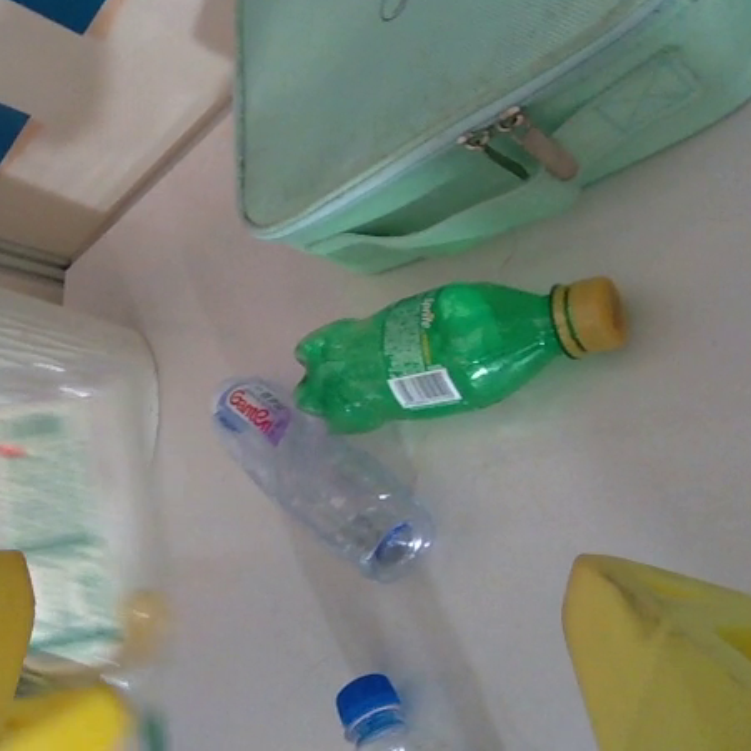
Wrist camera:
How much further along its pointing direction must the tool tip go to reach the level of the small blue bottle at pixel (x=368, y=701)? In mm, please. 132 mm
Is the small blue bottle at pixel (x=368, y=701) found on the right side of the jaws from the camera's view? yes
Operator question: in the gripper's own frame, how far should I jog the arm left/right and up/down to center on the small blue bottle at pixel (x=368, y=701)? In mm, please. 35 mm to the right, 215 mm down
